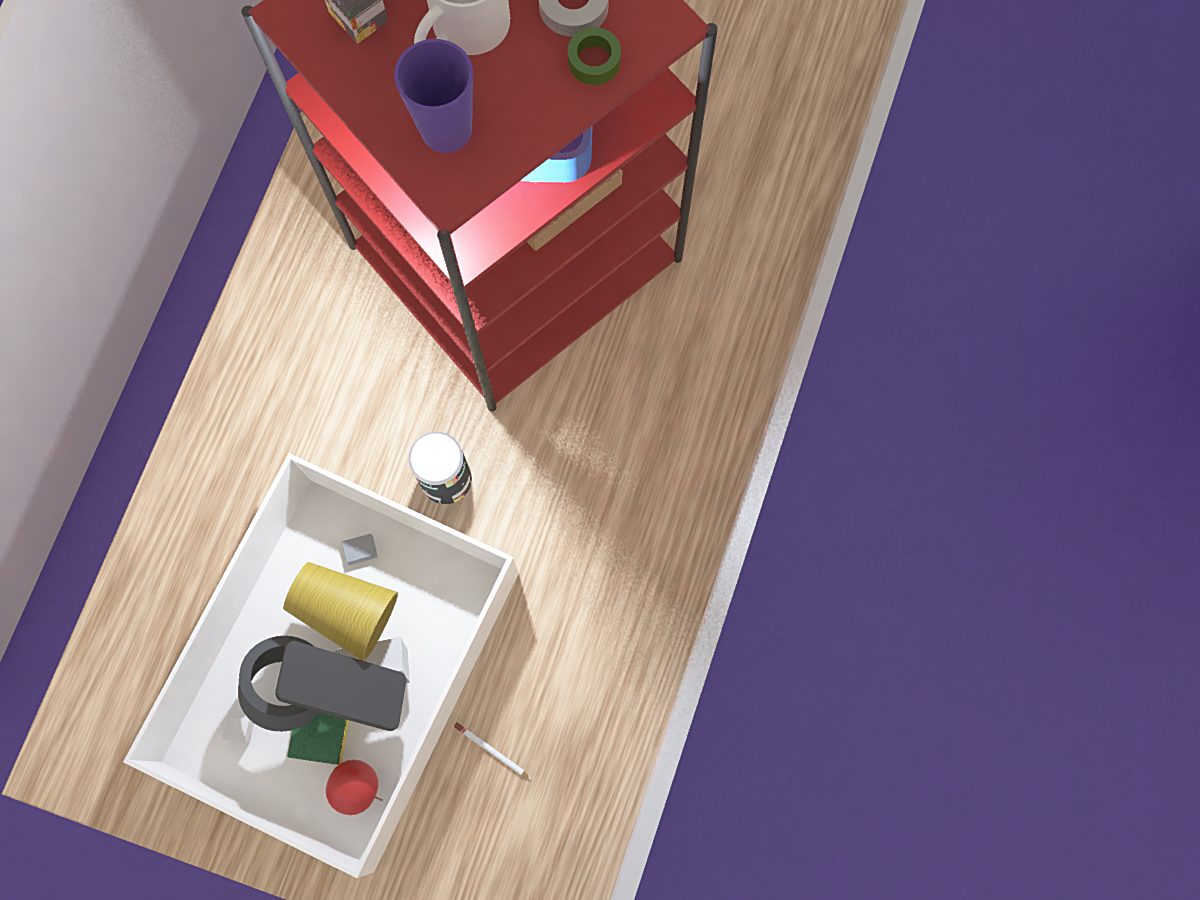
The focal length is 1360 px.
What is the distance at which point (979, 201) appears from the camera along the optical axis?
8.276 ft

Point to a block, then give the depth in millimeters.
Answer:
[238, 729], 1652 millimeters

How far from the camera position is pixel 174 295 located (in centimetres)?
247.8

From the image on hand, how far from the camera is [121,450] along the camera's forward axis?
2.407 m

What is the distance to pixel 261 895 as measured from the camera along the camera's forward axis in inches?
87.59

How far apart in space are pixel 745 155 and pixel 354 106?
0.747 m

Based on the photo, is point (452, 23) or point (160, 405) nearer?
point (452, 23)

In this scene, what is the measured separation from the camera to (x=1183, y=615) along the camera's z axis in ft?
7.663

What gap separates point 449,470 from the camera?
5.368ft

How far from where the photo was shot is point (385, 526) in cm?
174.0

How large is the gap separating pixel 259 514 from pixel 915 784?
48.33 inches

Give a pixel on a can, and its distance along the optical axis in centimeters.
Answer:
(440, 467), 163.7 centimeters

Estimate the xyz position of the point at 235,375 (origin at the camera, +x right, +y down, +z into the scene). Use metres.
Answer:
(-0.479, -0.098, 1.793)

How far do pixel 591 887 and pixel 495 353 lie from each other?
2.137 feet

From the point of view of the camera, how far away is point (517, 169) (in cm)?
124.6

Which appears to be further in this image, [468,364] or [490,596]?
[468,364]

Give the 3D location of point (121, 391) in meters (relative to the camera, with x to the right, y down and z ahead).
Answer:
(-0.853, -0.104, 2.432)

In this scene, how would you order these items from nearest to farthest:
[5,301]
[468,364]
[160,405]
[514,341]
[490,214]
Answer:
[490,214] → [514,341] → [468,364] → [5,301] → [160,405]

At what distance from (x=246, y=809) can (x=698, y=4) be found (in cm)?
123.2
